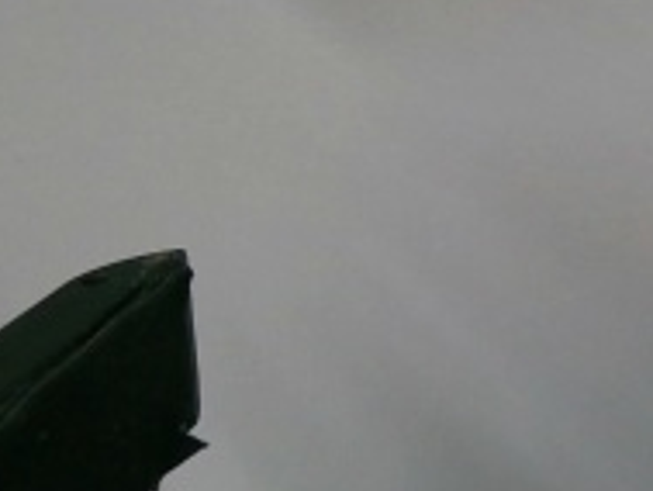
Which is further into the scene, the spot at <298, 88> or the spot at <333, 219>?

The spot at <298, 88>, it's more distant.

What is the distance between the camera and the spot at <595, 74>?

The camera is 8.7 in from the spot at <595, 74>.

Which of the spot at <340, 70> and the spot at <333, 302> is at the greater distance from the camera?

I think the spot at <340, 70>.

For the log: distance between the spot at <340, 70> and the spot at <298, 88>?

Approximately 0.6 in.

Say the depth of the spot at <77, 427>.

Somewhere near 2.8 in.

